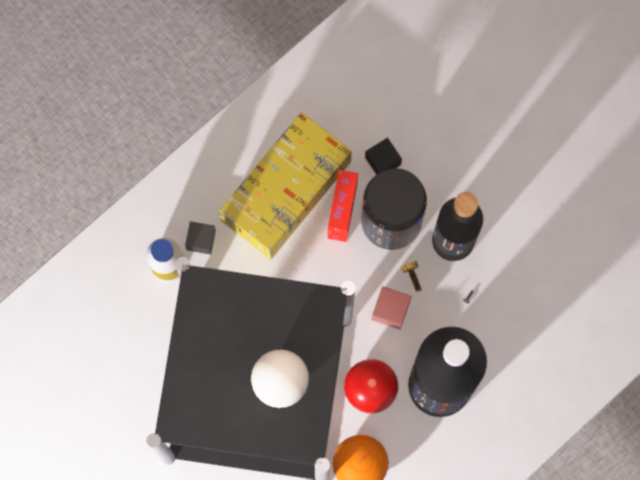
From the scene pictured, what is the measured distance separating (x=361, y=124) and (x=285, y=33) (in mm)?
921

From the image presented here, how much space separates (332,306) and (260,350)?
0.105 m

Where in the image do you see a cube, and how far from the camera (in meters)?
[391, 308], 2.533 meters

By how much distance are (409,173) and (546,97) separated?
0.957 ft

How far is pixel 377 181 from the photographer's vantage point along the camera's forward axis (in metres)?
2.461

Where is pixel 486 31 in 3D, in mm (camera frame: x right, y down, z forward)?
(238, -298, 2660)

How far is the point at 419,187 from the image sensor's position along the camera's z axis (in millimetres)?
2460

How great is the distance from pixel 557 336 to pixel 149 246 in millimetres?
574

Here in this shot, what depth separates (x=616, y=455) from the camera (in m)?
3.352

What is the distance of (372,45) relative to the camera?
104.53 inches

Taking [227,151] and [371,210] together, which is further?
[227,151]

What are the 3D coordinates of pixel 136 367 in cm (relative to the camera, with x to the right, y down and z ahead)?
(-25.2, 17.5, 255.9)

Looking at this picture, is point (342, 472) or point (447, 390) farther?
point (342, 472)

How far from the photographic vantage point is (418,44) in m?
2.655

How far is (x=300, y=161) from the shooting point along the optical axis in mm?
2551

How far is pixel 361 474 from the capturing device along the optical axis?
2.463 meters

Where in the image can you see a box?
(285, 185)

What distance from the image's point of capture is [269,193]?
2.541m
